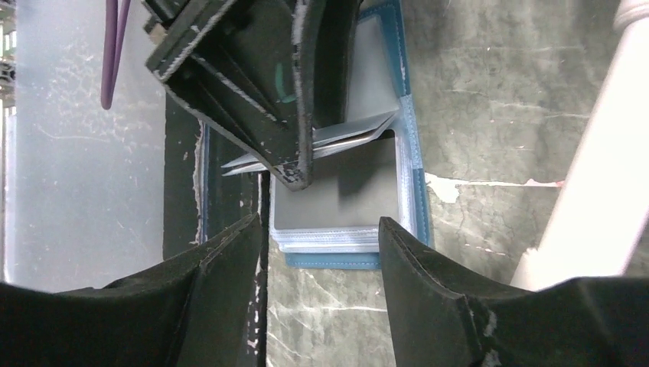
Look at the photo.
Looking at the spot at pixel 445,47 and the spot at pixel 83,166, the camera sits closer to the spot at pixel 445,47.
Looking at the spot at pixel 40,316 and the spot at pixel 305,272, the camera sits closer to the spot at pixel 40,316.
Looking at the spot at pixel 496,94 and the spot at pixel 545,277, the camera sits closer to the spot at pixel 545,277.
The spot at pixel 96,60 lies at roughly 0.379 m from the camera.
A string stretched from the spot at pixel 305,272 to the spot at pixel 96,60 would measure 0.356 m.
